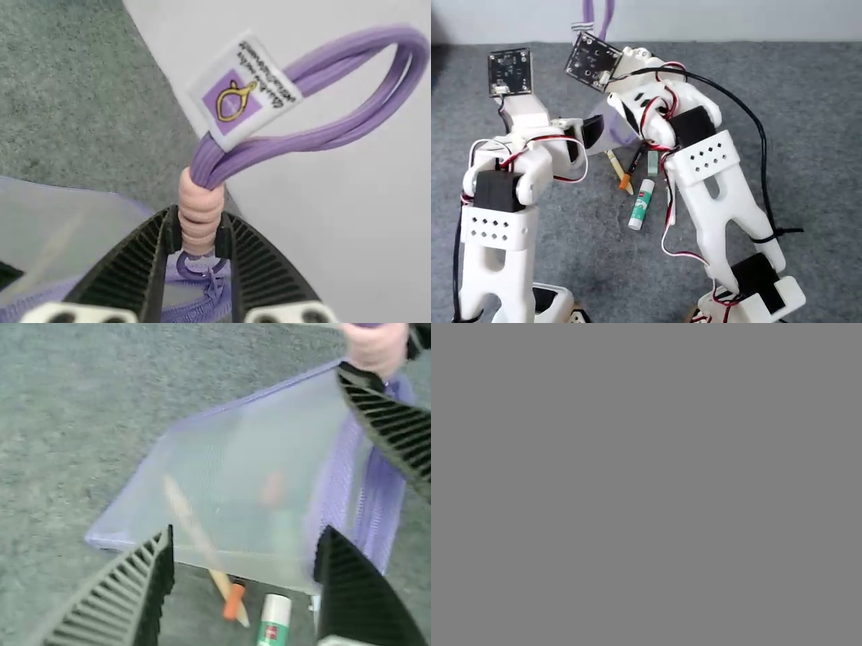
- d_depth(the point at (401, 354), the point at (118, 576)): 2.0 centimeters
- excess range of the point at (217, 369) relative to the point at (91, 459): 7.0 centimeters
- the point at (79, 641) camera distance: 8.0 centimeters
- the point at (153, 388) depth: 37.8 centimeters
- the point at (109, 358) camera depth: 38.2 centimeters
- the point at (401, 354) to the point at (217, 369) straight line: 29.9 centimeters
